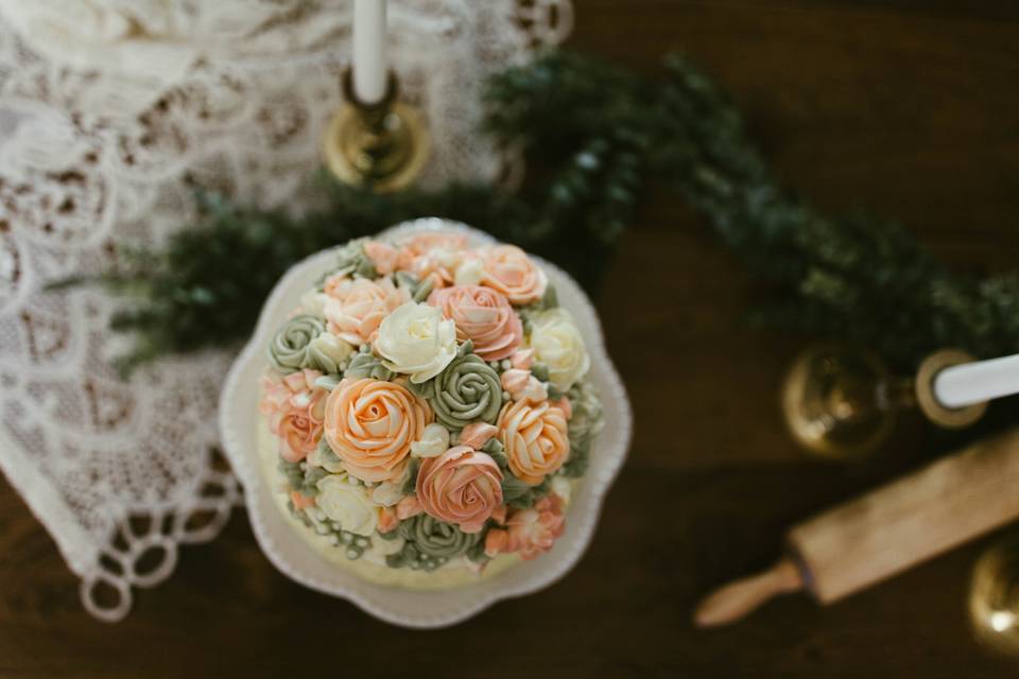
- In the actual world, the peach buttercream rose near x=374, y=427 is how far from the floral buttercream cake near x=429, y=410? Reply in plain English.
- Just about 37 mm.
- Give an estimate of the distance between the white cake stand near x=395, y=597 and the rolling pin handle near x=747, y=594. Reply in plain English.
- Straight line: 278 mm.
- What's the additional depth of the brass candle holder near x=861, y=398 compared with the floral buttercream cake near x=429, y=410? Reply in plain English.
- Roughly 290 mm.
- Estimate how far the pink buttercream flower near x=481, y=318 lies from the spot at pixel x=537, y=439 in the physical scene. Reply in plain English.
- Looks like 72 mm.
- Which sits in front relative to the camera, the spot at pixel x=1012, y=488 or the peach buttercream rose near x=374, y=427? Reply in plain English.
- Pretty sure it's the peach buttercream rose near x=374, y=427.
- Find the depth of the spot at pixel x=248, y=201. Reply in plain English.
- About 965 mm.
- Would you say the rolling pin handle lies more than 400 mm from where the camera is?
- yes
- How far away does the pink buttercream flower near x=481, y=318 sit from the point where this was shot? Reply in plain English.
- It's 713 mm away.
